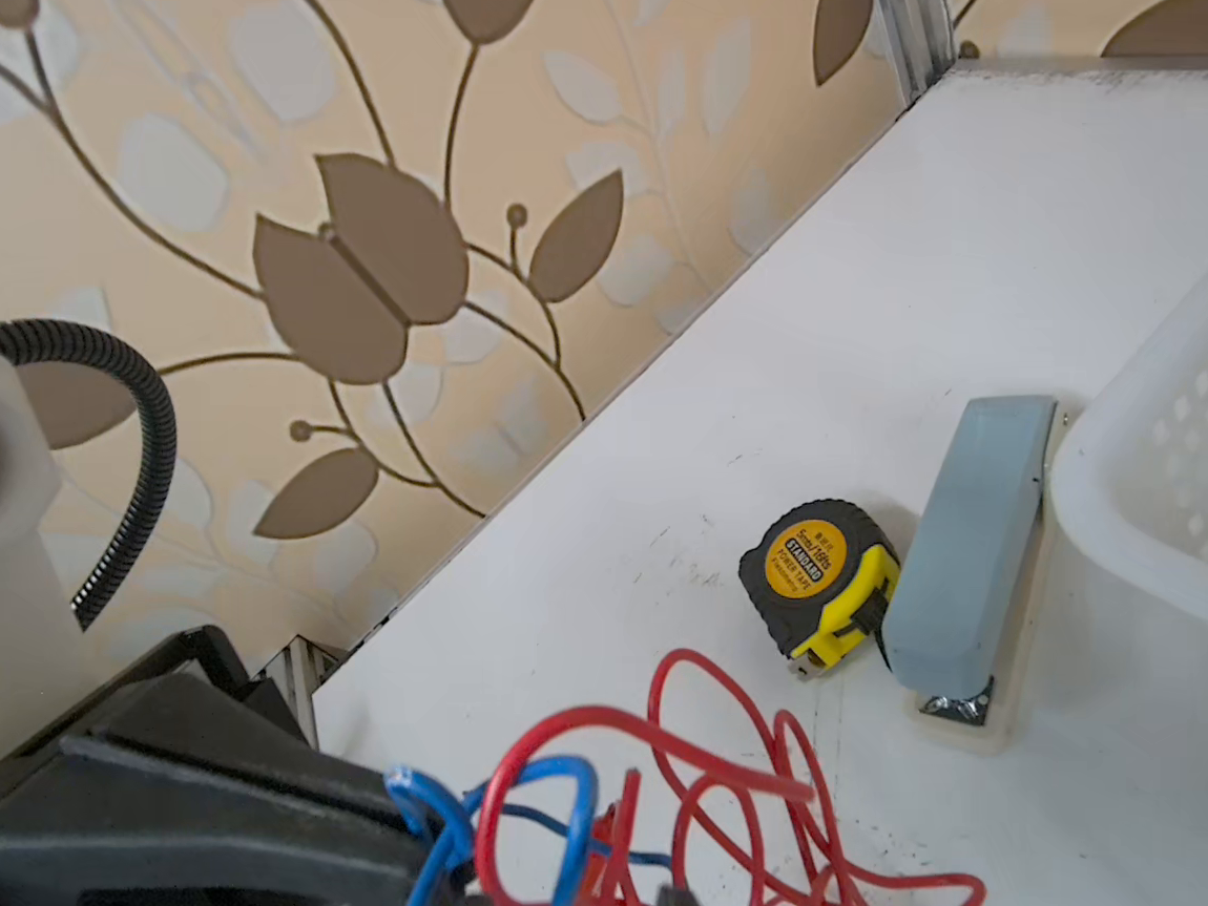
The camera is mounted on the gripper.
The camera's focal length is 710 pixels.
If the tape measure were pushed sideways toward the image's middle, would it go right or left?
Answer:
left
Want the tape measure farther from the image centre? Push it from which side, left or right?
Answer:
left
